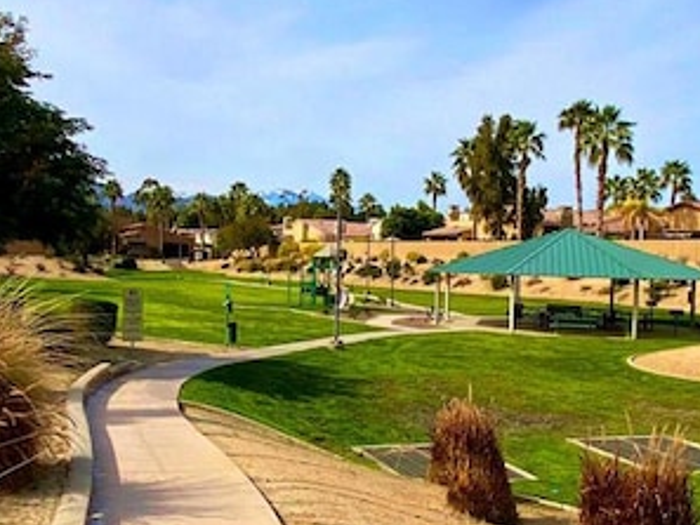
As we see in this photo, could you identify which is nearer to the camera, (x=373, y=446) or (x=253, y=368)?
(x=373, y=446)

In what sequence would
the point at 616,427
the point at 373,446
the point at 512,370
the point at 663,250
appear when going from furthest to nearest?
the point at 663,250 > the point at 512,370 > the point at 616,427 > the point at 373,446

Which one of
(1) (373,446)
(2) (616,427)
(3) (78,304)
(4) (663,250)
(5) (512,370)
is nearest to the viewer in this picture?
(1) (373,446)

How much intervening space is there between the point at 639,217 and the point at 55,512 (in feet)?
253

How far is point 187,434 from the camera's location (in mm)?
11014

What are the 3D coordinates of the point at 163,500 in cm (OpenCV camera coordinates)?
(-154, 198, 783)

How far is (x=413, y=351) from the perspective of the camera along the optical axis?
2711 cm

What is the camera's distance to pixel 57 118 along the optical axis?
20.5m

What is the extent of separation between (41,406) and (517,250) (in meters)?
30.0

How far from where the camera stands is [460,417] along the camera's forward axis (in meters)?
10.1

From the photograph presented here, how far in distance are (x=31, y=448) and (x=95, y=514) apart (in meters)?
1.14

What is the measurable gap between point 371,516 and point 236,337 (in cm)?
1808

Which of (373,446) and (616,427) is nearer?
(373,446)

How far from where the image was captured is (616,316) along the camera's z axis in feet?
129

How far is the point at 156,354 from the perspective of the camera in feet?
69.7

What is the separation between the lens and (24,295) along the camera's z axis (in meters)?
10.3

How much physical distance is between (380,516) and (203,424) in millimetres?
4250

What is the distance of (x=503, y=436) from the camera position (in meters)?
15.3

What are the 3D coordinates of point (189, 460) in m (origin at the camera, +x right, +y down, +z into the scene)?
(-1.60, 1.99, 9.49)

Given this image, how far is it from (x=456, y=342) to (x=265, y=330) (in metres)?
6.10

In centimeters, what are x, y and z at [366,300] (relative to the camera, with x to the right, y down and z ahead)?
(83, 188, 4652)

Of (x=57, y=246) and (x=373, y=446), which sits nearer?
(x=373, y=446)

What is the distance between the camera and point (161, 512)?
7.46m
